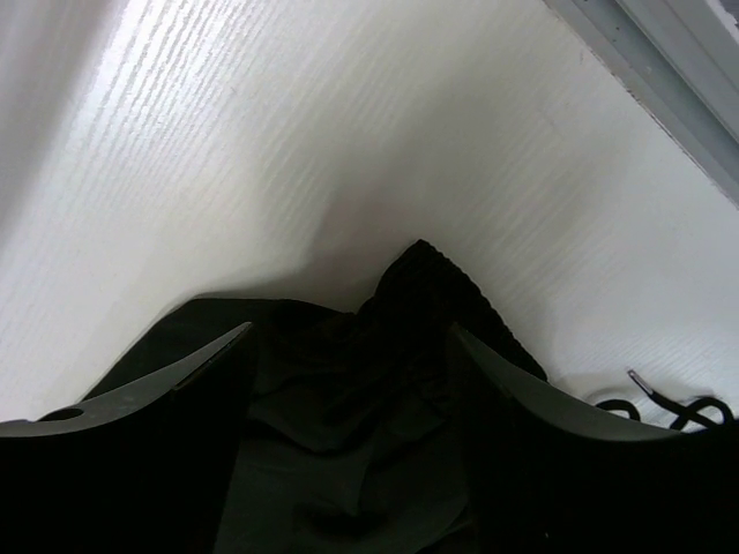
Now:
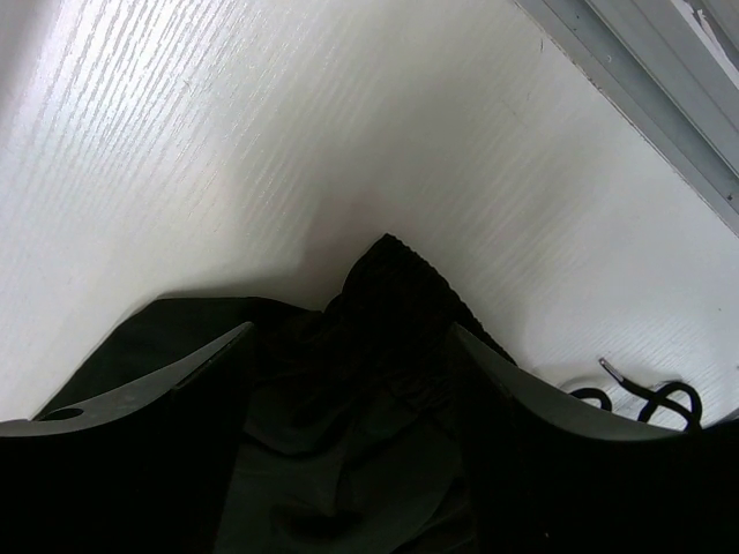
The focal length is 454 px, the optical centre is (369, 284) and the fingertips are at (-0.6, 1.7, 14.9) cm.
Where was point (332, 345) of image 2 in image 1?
[364, 347]
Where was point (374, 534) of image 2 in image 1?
[397, 536]
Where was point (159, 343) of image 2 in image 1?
[193, 340]
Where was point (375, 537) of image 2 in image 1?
[398, 539]
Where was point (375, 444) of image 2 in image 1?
[402, 447]
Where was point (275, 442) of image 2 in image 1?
[305, 441]
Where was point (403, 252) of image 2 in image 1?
[436, 258]
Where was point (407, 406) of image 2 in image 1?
[434, 410]
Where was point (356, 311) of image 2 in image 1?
[388, 314]
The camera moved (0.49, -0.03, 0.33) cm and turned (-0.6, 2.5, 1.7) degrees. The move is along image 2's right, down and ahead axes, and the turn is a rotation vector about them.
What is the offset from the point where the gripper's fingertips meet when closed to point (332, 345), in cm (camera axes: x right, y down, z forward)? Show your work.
Same point in image 1: (364, 347)
Lens distortion: small
With the camera's turn undone = (364, 347) rotated by (0.6, -2.5, -1.7) degrees = (346, 343)
Shift in x = 346 - 332 = 14 px
Pixels from centre = 346 - 369 = -23 px
Depth = (focal length * move right - pixels from centre * move ahead) / shift = (454 * 0.49 - (-23) * 0.33) / 14 = (222.46 - (-7.59)) / 14 = 230.05 / 14 = 16.4 cm
Right of the camera = (x - centre x) * depth / focal length = (332 - 369) * 16.4 / 454 = -1.3 cm
Down from the camera = (y - centre y) * depth / focal length = (345 - 284) * 16.4 / 454 = 2.2 cm
From the fingertips = (right, down, depth) - fingertips = (-1.3, 2.2, 16.4) - (-0.6, 1.7, 14.9) = (-0.7, 0.5, 1.5) cm
Between the fingers? maybe
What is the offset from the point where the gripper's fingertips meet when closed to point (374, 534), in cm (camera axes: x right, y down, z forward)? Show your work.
Same point in image 1: (397, 536)
Lens distortion: small, but the parallax is too slight for a reliable depth
Depth ≈ 19.9 cm
Right of the camera = (x - centre x) * depth / focal length = (374 - 369) * 19.9 / 454 = 0.2 cm
Down from the camera = (y - centre y) * depth / focal length = (534 - 284) * 19.9 / 454 = 11.0 cm
From the fingertips = (right, down, depth) - fingertips = (0.2, 11.0, 19.9) - (-0.6, 1.7, 14.9) = (0.8, 9.3, 5.0) cm
Between the fingers? no
